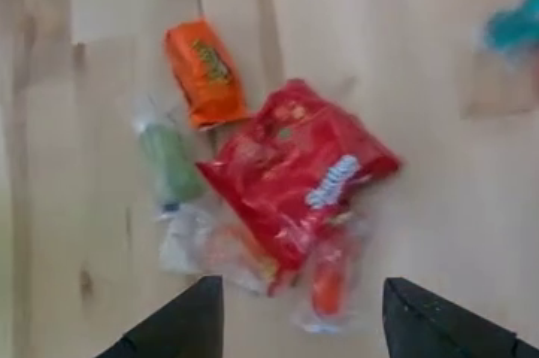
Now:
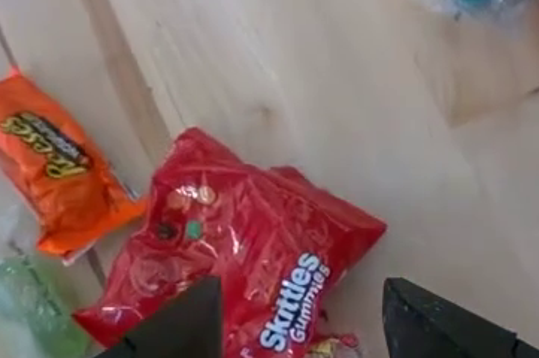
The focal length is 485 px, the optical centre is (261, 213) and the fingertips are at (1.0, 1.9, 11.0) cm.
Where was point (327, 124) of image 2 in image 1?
[387, 95]
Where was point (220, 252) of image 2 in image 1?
[297, 146]
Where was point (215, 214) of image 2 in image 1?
[300, 125]
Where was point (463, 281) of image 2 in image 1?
[444, 210]
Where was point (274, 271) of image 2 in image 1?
[327, 161]
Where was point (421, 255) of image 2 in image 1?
[423, 187]
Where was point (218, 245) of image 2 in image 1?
[297, 142]
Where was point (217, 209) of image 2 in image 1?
[302, 123]
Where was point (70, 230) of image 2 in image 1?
[209, 113]
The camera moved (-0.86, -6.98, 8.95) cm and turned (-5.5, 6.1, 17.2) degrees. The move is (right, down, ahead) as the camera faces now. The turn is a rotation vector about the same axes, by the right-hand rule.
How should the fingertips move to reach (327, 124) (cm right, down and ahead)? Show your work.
Match in image 1: (387, 95)
Lens distortion: small
With the camera's turn undone = (387, 95) rotated by (5.5, -6.1, -17.2) degrees = (289, 22)
Disparity in y = 22 - 124 = -102 px
Pixels from centre = 22 - 213 = -191 px
Depth = (focal length * move down - pixels from centre * move ahead) / disparity = (485 * (-6.98) - (-191) * 8.95) / (-102) = (-3385.3 - (-1709.45)) / (-102) = -1675.85 / (-102) = 16.4 cm
Right of the camera = (x - centre x) * depth / focal length = (327 - 261) * 16.4 / 485 = 2.2 cm
Down from the camera = (y - centre y) * depth / focal length = (124 - 213) * 16.4 / 485 = -3.0 cm
From the fingertips = (right, down, depth) - fingertips = (2.2, -3.0, 16.4) - (1.0, 1.9, 11.0) = (1.2, -4.9, 5.4) cm
Would closing now pinch that exact spot? no
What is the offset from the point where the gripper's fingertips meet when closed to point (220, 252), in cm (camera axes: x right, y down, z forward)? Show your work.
Match in image 1: (297, 146)
Lens distortion: small
With the camera's turn undone = (297, 146) rotated by (5.5, -6.1, -17.2) degrees = (217, 98)
Disparity in y = 98 - 252 = -154 px
Pixels from centre = 98 - 213 = -115 px
Depth = (focal length * move down - pixels from centre * move ahead) / disparity = (485 * (-6.98) - (-115) * 8.95) / (-154) = (-3385.3 - (-1029.25)) / (-154) = -2356.05 / (-154) = 15.3 cm
Right of the camera = (x - centre x) * depth / focal length = (220 - 261) * 15.3 / 485 = -1.3 cm
Down from the camera = (y - centre y) * depth / focal length = (252 - 213) * 15.3 / 485 = 1.2 cm
From the fingertips = (right, down, depth) - fingertips = (-1.3, 1.2, 15.3) - (1.0, 1.9, 11.0) = (-2.3, -0.7, 4.3) cm
Would closing now pinch that exact spot? no
